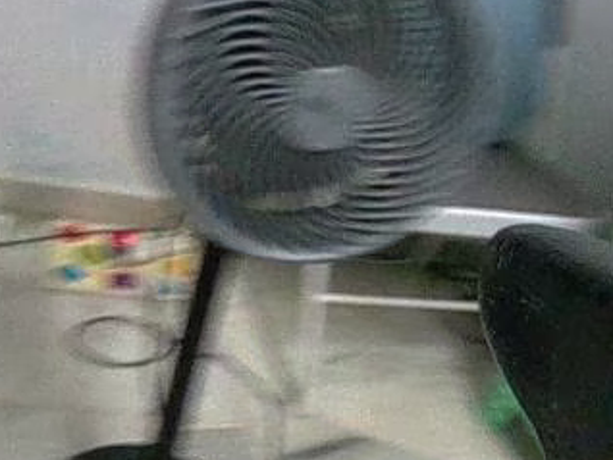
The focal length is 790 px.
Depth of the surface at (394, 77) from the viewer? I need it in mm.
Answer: roughly 581 mm
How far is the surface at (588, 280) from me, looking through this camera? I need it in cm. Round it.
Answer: roughly 9 cm
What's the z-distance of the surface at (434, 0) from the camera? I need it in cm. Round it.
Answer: roughly 57 cm
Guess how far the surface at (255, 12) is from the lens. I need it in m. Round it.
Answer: roughly 0.53 m
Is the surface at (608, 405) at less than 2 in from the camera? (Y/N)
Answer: N
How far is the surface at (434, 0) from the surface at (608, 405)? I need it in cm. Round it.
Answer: roughly 52 cm
